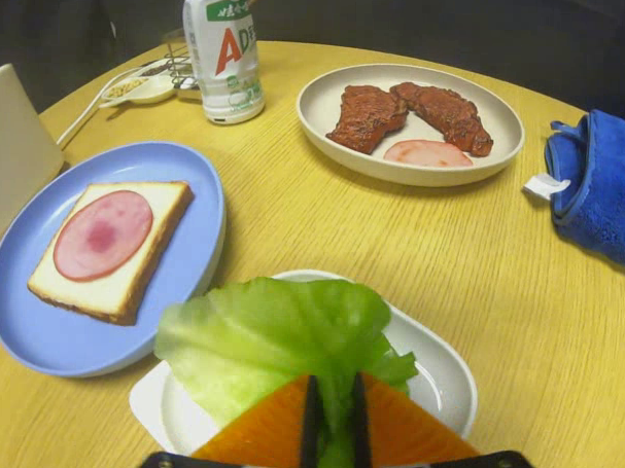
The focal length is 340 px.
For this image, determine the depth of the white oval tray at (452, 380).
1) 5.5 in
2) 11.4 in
1) 5.5 in
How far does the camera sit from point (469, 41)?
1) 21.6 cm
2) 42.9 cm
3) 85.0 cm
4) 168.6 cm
2) 42.9 cm
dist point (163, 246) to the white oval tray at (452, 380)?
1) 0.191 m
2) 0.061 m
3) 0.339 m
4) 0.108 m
1) 0.191 m
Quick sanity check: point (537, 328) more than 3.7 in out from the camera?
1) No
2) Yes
2) Yes
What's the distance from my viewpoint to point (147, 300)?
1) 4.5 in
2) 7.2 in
2) 7.2 in
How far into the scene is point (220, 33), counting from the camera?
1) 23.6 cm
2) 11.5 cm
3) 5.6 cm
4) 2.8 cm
1) 23.6 cm
